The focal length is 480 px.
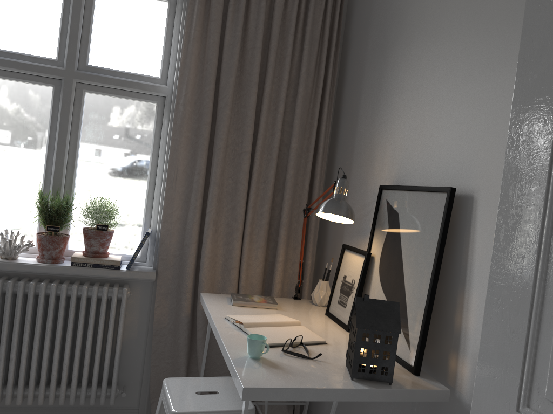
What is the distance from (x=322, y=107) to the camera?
8.62 ft

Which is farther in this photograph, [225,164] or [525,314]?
[225,164]

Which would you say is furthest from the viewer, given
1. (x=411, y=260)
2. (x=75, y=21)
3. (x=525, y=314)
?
(x=75, y=21)

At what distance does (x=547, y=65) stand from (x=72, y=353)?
2409 millimetres

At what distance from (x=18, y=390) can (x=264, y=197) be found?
152cm

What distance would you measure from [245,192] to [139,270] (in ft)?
2.22

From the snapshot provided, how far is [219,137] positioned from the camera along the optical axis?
2.44 m

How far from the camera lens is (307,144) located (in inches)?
103

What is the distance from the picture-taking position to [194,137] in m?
2.47

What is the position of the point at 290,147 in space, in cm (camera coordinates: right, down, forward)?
(8, -31, 254)

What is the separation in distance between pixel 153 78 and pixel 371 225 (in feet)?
4.70

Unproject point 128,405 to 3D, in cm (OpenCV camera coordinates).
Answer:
(-79, 107, 255)

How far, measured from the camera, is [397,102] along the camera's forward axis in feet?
6.69

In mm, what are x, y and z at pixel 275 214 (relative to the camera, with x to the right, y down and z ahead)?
(-4, 49, 2635)

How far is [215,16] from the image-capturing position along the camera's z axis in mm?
2425

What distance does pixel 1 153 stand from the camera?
96.0 inches

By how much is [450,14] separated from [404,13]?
367mm

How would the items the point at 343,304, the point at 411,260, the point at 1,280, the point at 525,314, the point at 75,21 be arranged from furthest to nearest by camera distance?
1. the point at 75,21
2. the point at 1,280
3. the point at 343,304
4. the point at 411,260
5. the point at 525,314

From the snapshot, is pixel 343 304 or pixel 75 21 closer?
pixel 343 304

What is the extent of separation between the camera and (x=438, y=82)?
5.78 ft

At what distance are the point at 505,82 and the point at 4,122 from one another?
7.54 ft

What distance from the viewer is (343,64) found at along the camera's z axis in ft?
8.87

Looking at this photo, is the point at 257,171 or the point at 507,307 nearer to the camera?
the point at 507,307
